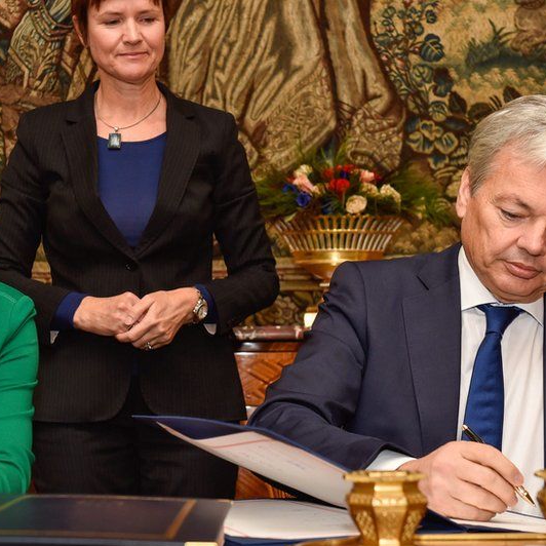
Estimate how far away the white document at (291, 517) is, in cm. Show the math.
Endpoints: (224, 521), (356, 528)
True span ≈ 18.5 cm
Span in the image = √((356 - 224)² + (528 - 521)²) = 132 px
Focal length ≈ 1090 px
Depth = focal length · true span / span in the image = 1090 · 18.5 / 132 = 152.8 cm
